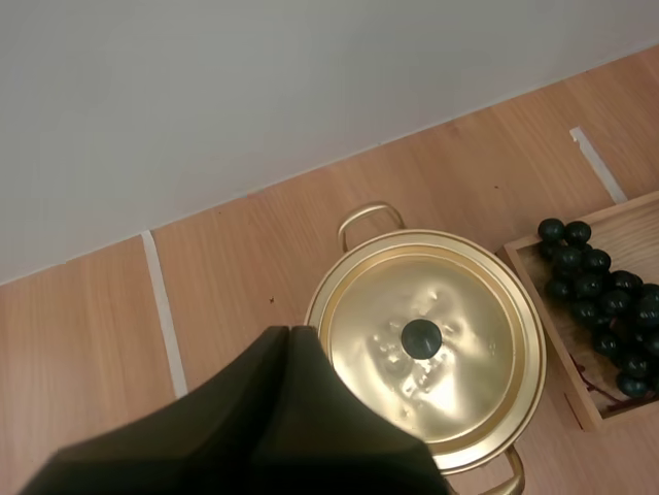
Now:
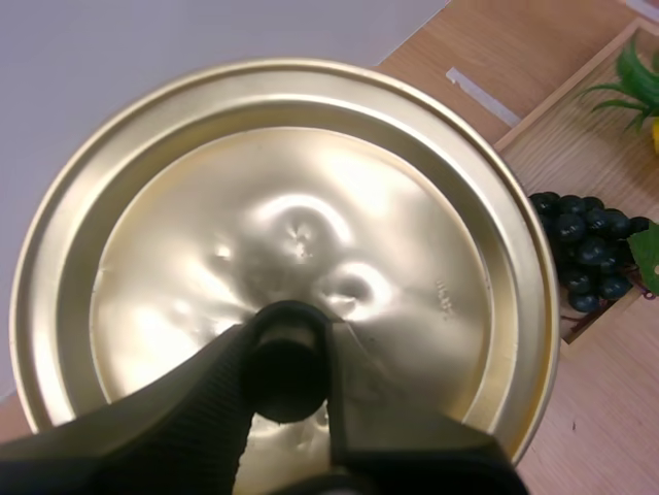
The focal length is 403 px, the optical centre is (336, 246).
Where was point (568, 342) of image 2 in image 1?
[603, 417]
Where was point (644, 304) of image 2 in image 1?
out of view
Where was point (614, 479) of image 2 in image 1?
out of view
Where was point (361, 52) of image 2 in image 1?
[502, 81]
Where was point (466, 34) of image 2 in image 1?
[603, 101]
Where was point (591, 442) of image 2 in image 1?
out of view
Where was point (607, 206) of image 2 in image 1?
out of view
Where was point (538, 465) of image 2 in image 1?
out of view
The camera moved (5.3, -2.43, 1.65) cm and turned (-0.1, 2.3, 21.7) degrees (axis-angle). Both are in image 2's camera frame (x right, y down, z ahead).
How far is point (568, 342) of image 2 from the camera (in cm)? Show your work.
Match in image 1: (603, 417)
Lens distortion: small
With the camera's turn undone = (603, 417) rotated by (0.1, -2.3, -21.7) degrees = (623, 307)
Disparity in x = 623 − 568 = 55 px
Pixels from centre = 623 − 336 = 287 px
Depth = (focal length × move right − pixels from centre × move ahead) ÷ disparity = (403 × 5.3 − 287 × 1.65) ÷ 55 = (2135.9 − 473.55) ÷ 55 = 1662.35 ÷ 55 = 30.2 cm
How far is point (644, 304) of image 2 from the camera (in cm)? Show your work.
Match in image 1: out of view, so can't triangulate
Depth ≈ 31.5 cm
